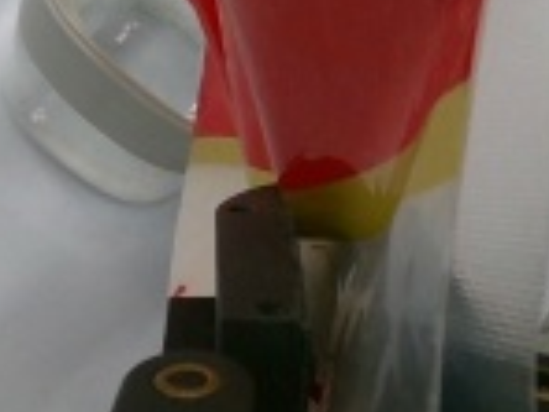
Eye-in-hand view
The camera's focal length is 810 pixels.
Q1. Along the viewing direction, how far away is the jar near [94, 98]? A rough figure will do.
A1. around 19 cm

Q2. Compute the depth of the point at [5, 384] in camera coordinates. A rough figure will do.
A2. around 26 cm

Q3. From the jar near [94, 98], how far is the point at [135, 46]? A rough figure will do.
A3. around 10 cm

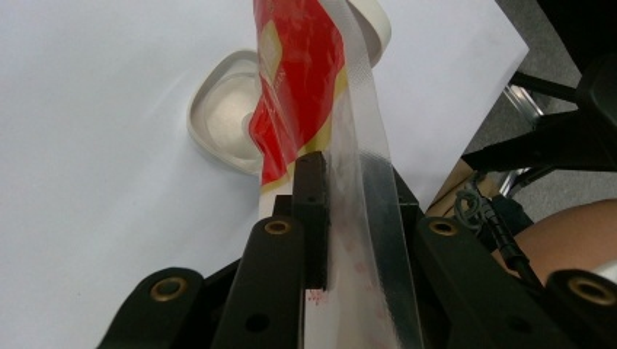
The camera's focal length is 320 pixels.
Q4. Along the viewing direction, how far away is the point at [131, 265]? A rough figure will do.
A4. around 27 cm

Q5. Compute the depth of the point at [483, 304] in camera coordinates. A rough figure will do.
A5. around 6 cm

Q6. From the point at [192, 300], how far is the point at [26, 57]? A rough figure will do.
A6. around 30 cm

